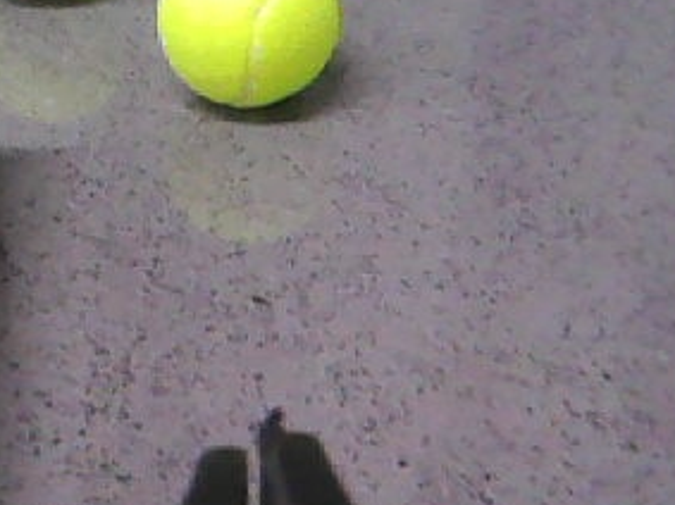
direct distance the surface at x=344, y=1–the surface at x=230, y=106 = 110 millimetres.
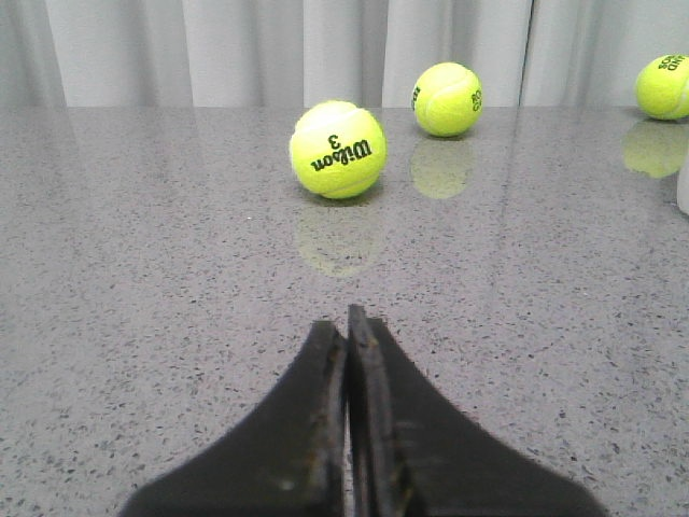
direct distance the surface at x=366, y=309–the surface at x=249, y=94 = 456 millimetres.
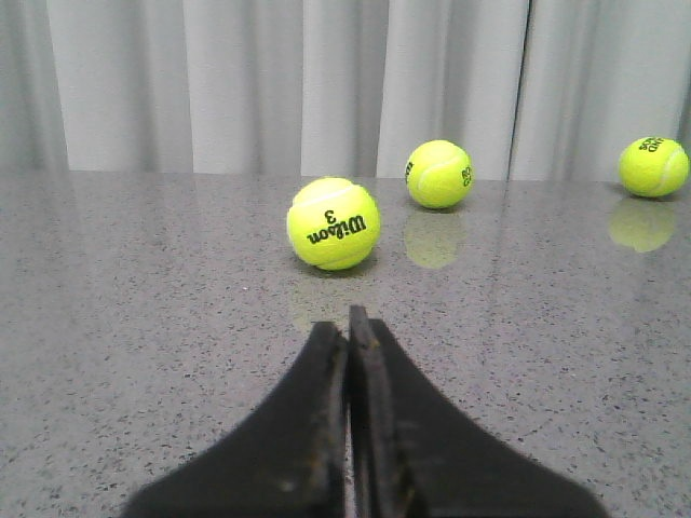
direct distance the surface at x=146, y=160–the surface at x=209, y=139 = 96 millimetres.
